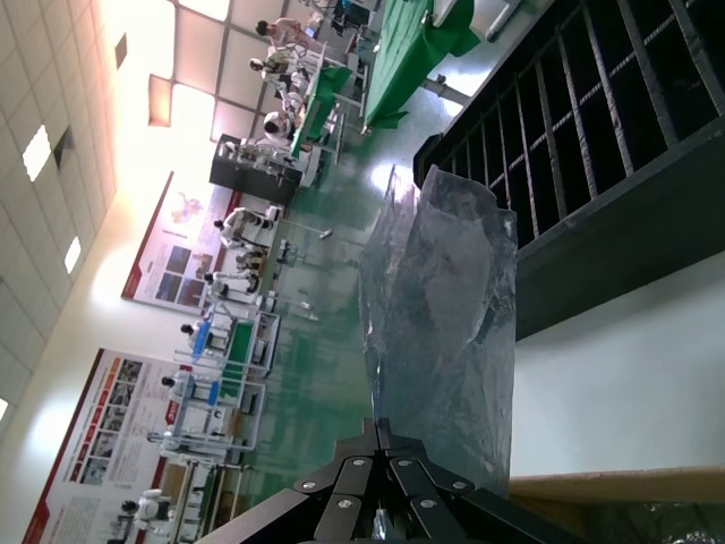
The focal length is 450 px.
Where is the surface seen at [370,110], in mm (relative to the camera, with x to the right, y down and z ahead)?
(52, -715, 1992)

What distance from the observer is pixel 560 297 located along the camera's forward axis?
0.521 metres

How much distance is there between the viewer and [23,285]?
5.739m

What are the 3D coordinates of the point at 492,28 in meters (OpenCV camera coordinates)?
(0.780, -1.417, 2.592)

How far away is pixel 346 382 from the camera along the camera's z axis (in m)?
3.585

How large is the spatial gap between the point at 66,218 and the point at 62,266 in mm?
789

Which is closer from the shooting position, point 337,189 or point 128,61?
point 337,189

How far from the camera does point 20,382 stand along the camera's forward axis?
248.57 inches

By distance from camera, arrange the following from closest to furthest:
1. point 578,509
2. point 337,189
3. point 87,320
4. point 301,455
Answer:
1. point 578,509
2. point 301,455
3. point 337,189
4. point 87,320

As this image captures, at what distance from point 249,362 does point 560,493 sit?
641.8 centimetres

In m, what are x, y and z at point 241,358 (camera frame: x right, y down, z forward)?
(-1.717, 1.295, 6.487)

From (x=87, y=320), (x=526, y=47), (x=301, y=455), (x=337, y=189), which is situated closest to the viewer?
(x=526, y=47)

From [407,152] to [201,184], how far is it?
20.269 ft

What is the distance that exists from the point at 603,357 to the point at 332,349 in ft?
12.368

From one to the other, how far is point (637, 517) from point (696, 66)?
1.306ft

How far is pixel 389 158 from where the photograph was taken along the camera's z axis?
4138 millimetres

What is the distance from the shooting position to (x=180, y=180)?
8.588 metres

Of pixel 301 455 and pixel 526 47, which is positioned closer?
pixel 526 47

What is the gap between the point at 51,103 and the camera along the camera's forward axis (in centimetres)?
537.1

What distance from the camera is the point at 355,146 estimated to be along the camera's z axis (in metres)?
5.733

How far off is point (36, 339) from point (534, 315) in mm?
7769

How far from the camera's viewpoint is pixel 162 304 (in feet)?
25.493
